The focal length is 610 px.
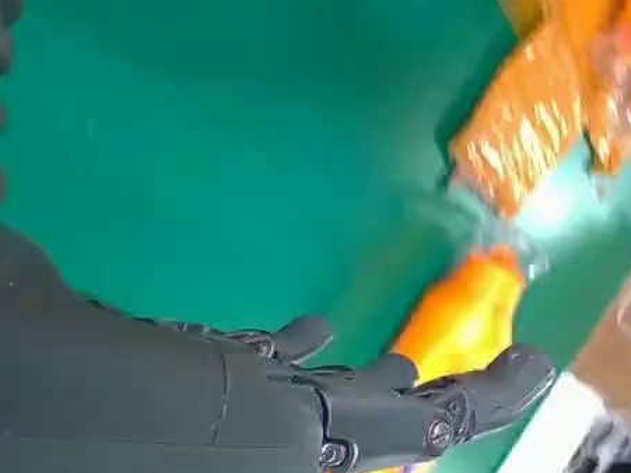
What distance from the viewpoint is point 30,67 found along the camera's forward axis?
0.788 feet

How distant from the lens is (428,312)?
419mm

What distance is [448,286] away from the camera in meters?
0.424

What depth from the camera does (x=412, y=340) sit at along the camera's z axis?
0.418 meters

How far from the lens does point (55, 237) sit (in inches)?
10.84

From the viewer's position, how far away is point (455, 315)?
1.347ft

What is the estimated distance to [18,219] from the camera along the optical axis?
263 mm

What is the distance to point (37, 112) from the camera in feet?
0.817
